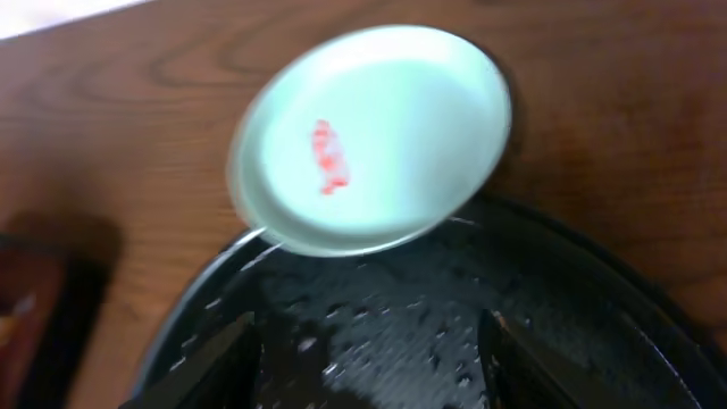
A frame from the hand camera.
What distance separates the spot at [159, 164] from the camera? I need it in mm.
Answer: 344 millimetres.
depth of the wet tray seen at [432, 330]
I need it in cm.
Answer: 22.2 centimetres.
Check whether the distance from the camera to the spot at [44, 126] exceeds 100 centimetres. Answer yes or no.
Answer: No.
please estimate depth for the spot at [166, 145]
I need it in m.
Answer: 0.349 metres.
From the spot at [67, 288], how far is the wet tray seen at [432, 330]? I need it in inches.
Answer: 10.9 inches.
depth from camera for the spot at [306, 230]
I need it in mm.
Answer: 255 millimetres.
